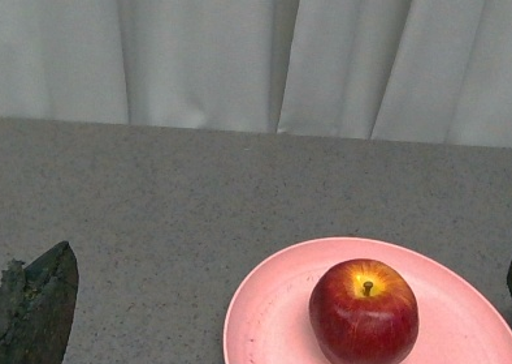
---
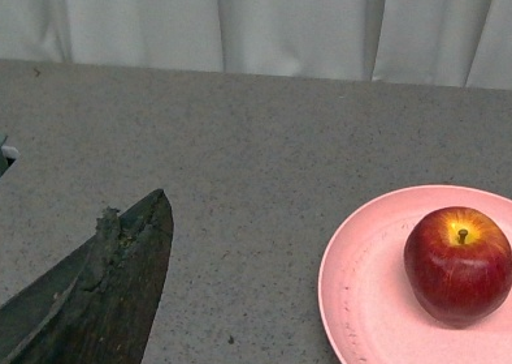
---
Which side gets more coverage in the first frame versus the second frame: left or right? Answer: right
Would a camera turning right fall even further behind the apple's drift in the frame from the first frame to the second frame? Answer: no
